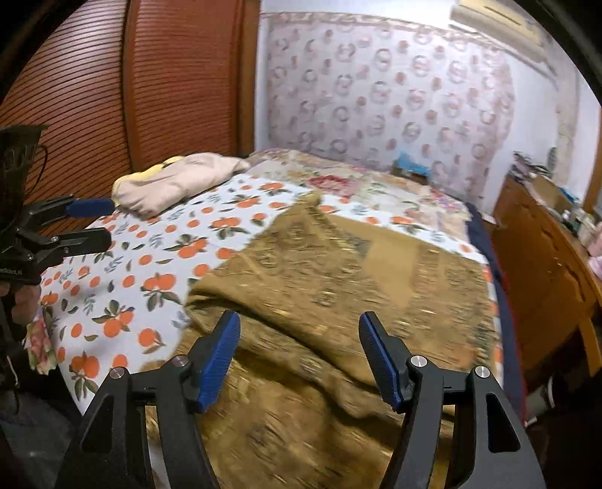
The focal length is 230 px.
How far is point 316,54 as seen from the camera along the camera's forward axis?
57.63 inches

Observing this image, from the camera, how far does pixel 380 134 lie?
1.704 m

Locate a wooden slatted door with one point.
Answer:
(94, 94)

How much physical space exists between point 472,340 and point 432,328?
1.56 inches

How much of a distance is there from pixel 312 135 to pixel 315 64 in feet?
2.300

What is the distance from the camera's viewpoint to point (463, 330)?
15.3cm

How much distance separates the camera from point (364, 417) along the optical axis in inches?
4.21

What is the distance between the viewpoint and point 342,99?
165.0 cm

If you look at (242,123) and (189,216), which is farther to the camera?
(242,123)

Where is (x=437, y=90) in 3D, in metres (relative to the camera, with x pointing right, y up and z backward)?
(1.081, 1.308, -1.267)

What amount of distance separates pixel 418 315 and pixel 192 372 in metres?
0.169

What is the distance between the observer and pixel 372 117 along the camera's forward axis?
1.652m

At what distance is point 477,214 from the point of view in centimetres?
104.2

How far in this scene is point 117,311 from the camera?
0.157m

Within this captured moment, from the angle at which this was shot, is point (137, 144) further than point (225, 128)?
No

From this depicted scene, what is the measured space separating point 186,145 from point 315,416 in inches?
47.23

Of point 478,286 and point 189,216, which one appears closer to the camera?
point 478,286

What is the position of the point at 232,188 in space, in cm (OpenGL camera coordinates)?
(-11.1, 10.7, -35.2)
